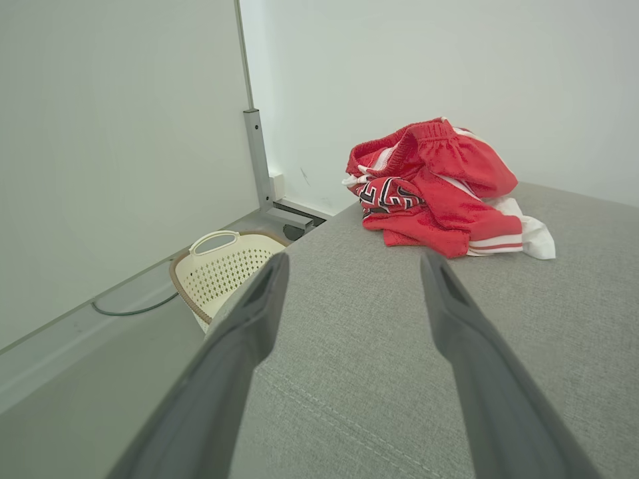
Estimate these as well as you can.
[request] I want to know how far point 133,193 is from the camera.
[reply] 29.5 in, roughly.
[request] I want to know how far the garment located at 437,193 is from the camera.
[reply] 12.9 in, roughly.
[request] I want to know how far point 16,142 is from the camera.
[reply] 22.5 in, roughly.
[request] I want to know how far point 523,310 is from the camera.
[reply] 10.1 in, roughly.
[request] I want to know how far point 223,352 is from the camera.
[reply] 2.8 in, roughly.
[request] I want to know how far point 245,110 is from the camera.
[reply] 37.1 in, roughly.
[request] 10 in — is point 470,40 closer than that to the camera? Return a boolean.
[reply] False
